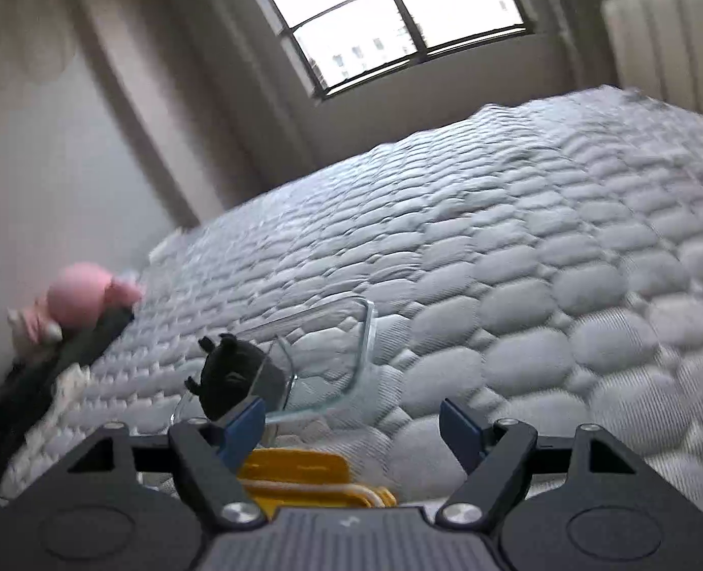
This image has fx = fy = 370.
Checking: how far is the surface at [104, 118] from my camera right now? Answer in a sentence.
It's 1.367 m away.

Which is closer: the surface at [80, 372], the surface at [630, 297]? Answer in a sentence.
That would be the surface at [630, 297].

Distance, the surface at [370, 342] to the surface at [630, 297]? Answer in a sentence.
It comes to 0.250 m.

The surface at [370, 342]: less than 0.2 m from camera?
no

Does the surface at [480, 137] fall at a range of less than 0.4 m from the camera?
no

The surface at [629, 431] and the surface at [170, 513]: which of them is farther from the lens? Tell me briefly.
the surface at [629, 431]

